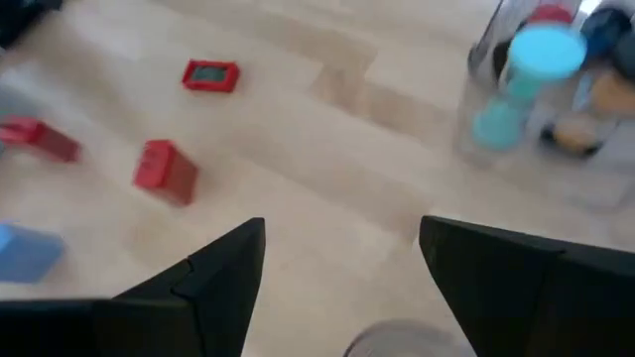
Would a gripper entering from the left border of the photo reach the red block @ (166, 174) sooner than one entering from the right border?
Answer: Yes
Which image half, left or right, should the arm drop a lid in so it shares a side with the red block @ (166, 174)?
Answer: Left
